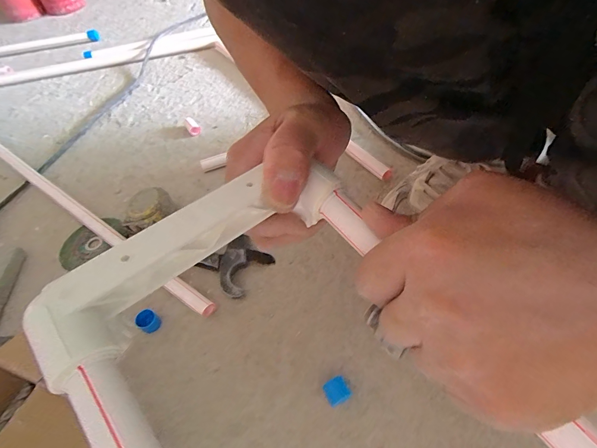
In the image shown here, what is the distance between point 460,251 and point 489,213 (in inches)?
0.82

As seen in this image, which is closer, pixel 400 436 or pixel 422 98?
pixel 422 98

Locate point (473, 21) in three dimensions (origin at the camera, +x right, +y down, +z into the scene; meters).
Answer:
(0.095, -0.110, 0.182)

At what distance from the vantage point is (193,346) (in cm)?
38.5

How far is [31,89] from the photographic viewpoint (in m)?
0.805

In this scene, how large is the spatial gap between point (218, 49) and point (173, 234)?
843 mm

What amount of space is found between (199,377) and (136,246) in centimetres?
25.2

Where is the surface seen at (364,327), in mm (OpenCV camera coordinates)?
(75, 118, 383)

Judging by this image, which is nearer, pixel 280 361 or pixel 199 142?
pixel 280 361

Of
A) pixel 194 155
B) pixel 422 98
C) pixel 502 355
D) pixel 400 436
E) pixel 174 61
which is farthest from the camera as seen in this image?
pixel 174 61

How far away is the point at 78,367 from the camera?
0.457ft

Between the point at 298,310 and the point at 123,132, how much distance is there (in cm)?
52.2

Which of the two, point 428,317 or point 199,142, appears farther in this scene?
point 199,142

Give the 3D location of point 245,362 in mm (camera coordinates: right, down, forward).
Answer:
(-59, 154, 375)

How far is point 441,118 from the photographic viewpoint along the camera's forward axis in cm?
28.1

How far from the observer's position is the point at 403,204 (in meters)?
0.425

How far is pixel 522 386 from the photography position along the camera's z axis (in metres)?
0.125

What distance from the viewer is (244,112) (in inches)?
26.46

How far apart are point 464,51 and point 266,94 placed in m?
0.160

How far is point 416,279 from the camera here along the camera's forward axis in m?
0.138

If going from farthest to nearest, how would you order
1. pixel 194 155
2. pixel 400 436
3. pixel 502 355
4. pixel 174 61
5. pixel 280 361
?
1. pixel 174 61
2. pixel 194 155
3. pixel 280 361
4. pixel 400 436
5. pixel 502 355

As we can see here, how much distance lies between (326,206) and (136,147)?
0.555 m

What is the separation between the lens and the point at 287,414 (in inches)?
13.14
